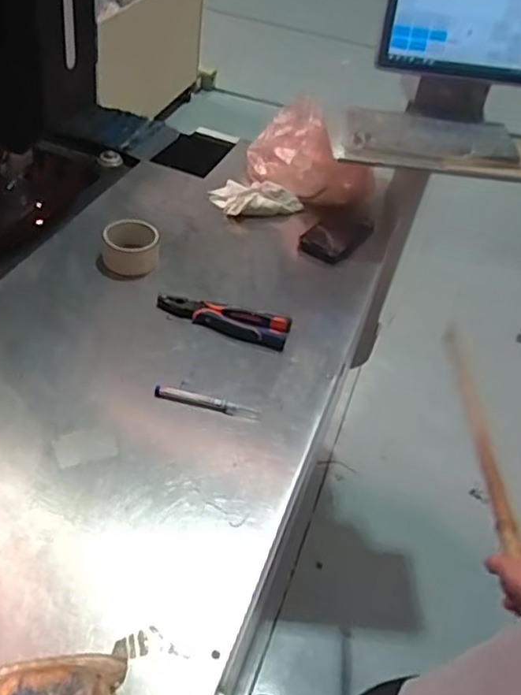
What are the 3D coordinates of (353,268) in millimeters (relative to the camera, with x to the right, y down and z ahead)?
(152, -131, 1037)

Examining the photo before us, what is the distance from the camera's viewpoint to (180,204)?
1092mm

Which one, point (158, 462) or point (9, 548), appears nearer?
point (9, 548)

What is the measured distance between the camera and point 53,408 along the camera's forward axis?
29.27 inches

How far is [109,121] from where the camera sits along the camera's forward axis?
125.5 centimetres

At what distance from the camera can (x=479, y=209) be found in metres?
2.133

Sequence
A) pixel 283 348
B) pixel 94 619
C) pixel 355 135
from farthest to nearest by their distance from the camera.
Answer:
pixel 355 135
pixel 283 348
pixel 94 619

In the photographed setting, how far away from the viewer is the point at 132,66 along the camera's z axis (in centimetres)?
246.6

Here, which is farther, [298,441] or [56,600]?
[298,441]

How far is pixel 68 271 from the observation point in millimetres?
945

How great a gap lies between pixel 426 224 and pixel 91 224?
1.447 metres

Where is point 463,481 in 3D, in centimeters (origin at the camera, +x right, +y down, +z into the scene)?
(53.4, 35.0, 171.5)

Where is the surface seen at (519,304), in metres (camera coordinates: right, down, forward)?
(0.824, -0.140, 2.053)

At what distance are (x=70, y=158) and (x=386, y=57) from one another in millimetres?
598

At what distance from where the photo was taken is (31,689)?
519mm

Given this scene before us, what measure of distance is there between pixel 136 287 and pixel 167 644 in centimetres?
51.8

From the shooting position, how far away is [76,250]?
0.984 meters

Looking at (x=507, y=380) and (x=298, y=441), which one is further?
(x=507, y=380)

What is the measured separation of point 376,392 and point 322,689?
80.5cm

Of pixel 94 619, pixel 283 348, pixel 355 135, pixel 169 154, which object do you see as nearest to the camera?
pixel 94 619

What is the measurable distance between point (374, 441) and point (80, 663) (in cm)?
132.8

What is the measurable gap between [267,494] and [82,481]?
0.206 meters

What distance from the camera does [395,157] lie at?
0.970m
